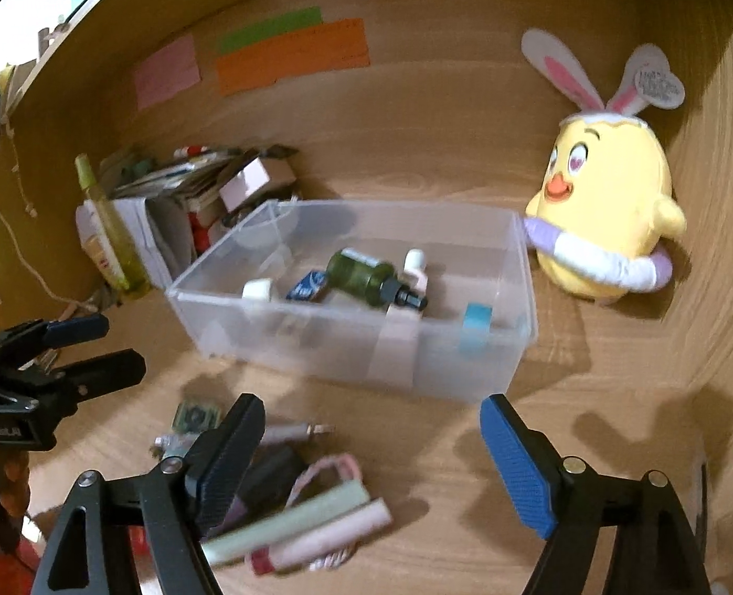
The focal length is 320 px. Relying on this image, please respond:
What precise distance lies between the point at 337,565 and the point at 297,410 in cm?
11.4

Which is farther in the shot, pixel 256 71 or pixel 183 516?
pixel 256 71

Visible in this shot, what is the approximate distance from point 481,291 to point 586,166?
6.04 inches

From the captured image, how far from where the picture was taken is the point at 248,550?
0.416ft

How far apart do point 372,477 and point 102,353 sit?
350mm

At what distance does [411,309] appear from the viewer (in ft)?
0.847

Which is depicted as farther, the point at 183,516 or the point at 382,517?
the point at 382,517

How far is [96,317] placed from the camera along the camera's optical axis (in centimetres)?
18.2

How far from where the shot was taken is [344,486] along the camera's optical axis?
15.0 cm

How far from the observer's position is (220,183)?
37.0cm

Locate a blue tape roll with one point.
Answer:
(477, 320)

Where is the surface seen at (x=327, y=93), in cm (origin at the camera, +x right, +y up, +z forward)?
(-4.7, 24.6, 33.2)

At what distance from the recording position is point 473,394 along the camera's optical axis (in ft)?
0.643

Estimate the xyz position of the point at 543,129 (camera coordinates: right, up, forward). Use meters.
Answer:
(0.197, 0.193, 0.291)

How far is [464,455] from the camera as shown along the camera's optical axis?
0.176 meters

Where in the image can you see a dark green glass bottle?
[363, 277]

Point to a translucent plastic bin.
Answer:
(356,303)

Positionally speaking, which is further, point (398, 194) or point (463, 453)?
point (398, 194)

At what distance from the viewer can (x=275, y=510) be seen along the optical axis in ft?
0.503

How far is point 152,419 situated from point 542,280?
391 mm
